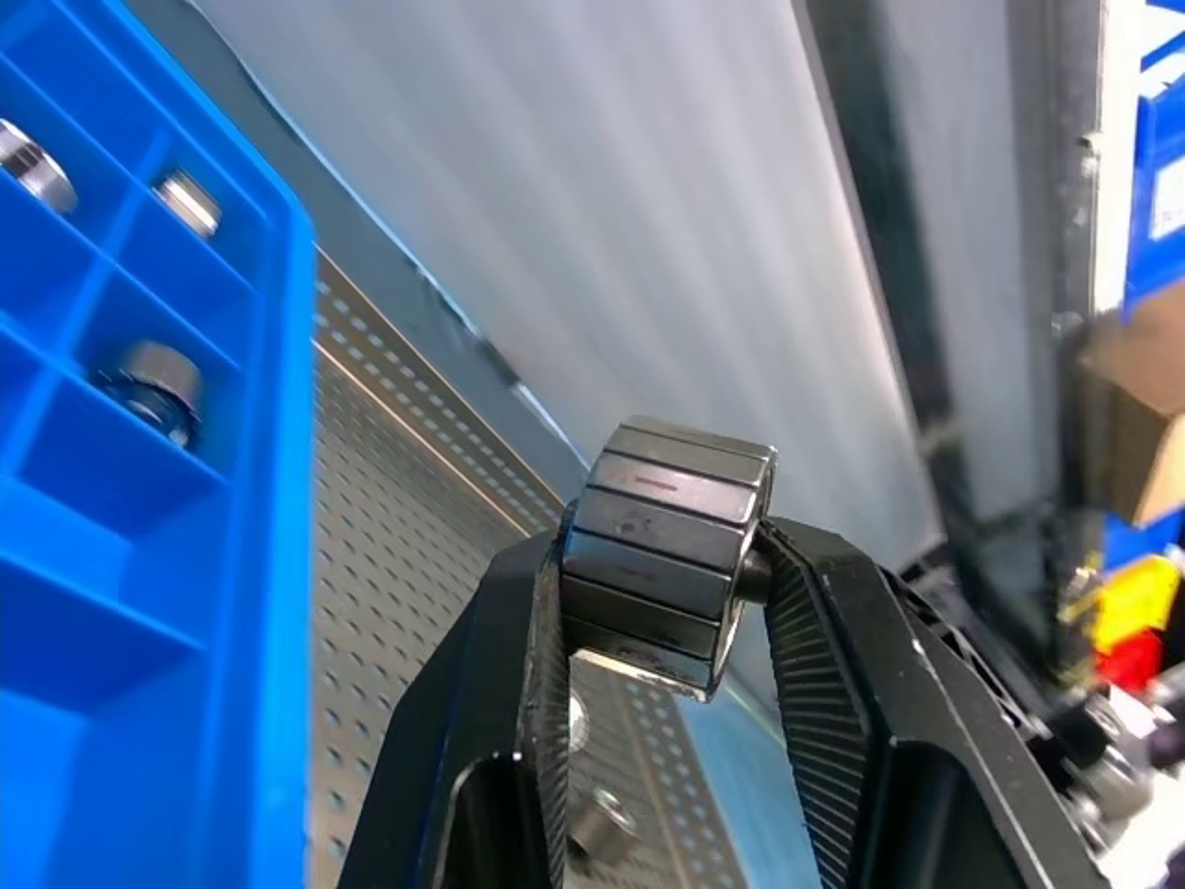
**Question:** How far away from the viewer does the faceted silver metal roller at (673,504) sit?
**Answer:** about 9.4cm

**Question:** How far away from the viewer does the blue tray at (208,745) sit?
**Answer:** about 15.5cm

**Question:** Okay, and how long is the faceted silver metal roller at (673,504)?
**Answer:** about 3.5cm

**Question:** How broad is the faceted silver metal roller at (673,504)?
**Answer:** about 2.3cm

